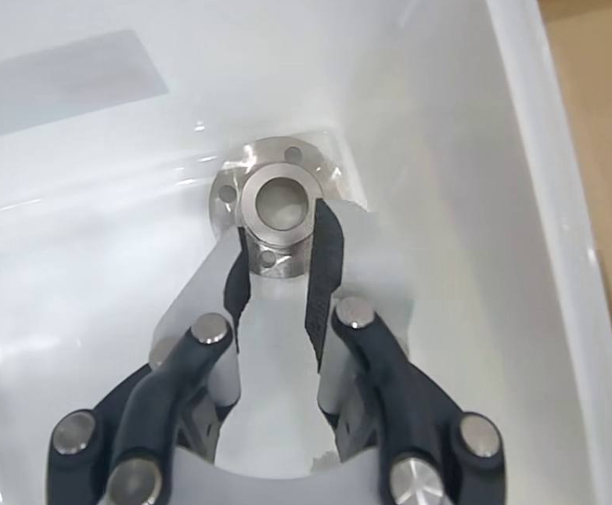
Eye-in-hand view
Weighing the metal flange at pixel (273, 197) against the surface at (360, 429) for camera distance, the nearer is the surface at (360, 429).
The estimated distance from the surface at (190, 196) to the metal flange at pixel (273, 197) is 41 mm.
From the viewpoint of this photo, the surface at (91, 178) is 153 mm away.
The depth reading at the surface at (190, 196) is 158 mm.
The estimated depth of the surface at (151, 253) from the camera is 158 mm.
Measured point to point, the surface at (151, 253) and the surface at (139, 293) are 17 mm apart.
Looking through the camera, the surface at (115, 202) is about 155 mm away.
